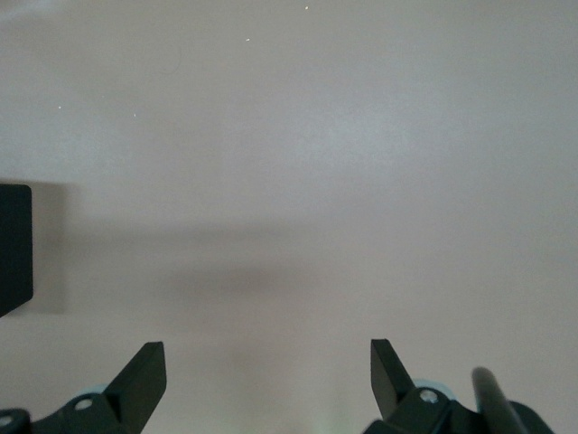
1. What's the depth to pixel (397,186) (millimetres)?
Pixel (397,186) sits about 621 mm away.
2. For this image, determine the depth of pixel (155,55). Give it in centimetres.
Looks like 60.9 cm.
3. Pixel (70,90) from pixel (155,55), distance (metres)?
Close to 0.169 m.
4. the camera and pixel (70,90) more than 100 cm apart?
no
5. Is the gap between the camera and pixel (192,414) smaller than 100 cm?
yes
